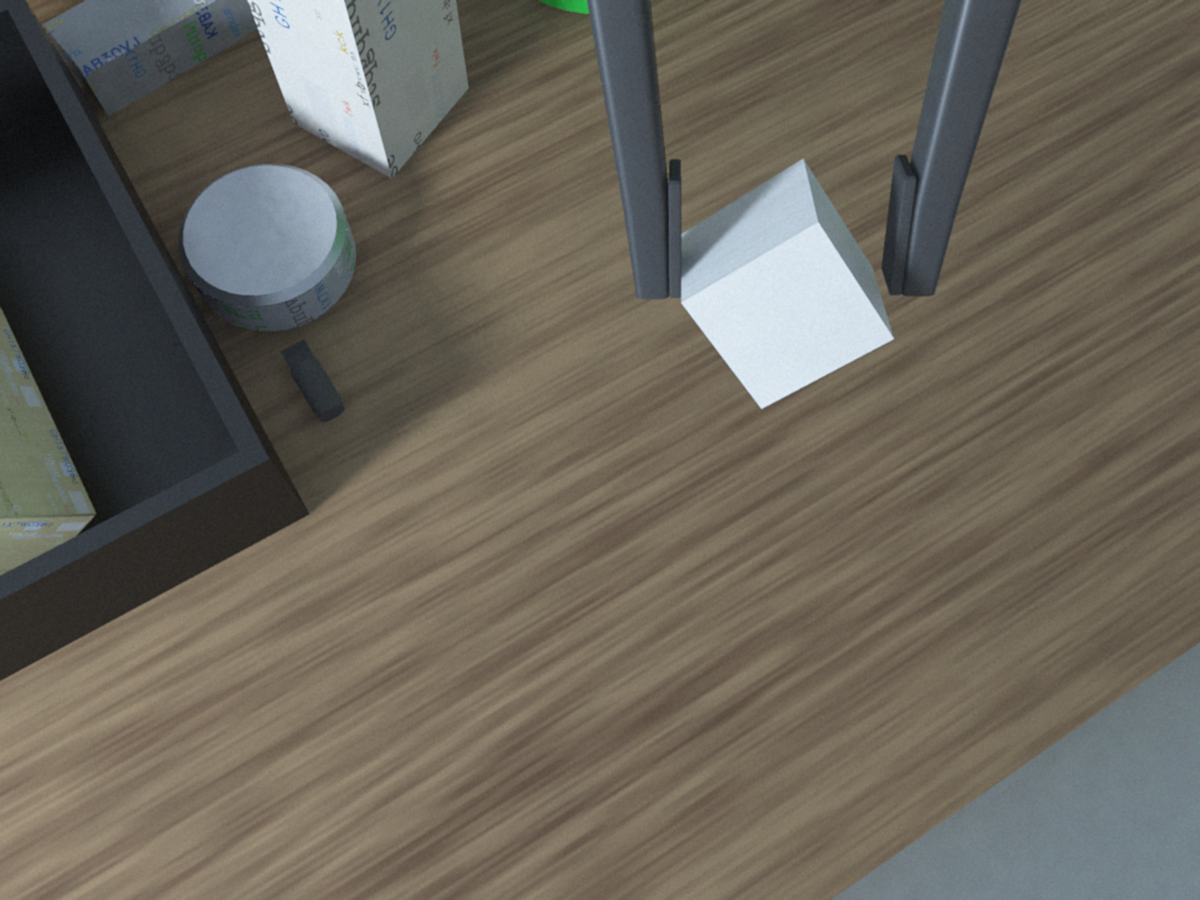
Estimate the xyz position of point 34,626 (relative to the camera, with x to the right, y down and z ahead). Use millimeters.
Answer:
(-247, 77, 484)

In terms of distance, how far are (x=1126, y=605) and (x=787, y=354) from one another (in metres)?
0.395

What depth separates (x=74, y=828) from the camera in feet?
1.600

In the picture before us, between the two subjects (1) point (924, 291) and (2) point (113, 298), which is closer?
(1) point (924, 291)

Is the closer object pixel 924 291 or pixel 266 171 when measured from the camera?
pixel 924 291

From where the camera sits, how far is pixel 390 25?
53.5 centimetres

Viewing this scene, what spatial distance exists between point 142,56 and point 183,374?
18.9cm

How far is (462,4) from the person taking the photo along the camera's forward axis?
0.662m

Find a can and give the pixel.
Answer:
[268, 247]

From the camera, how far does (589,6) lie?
18.5 cm

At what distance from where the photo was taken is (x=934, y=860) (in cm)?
41.1

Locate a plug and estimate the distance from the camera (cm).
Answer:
(313,382), 55.5 cm

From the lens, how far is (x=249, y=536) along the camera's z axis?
0.527 meters

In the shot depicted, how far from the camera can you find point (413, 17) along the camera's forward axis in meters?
0.549

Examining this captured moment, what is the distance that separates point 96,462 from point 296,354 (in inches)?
4.34

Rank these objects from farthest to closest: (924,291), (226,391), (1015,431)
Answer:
(1015,431), (226,391), (924,291)

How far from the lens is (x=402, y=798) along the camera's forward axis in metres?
0.494

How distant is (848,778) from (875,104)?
1.236 feet

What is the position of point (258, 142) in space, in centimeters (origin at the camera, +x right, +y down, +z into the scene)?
(-19.2, -17.3, 62.4)
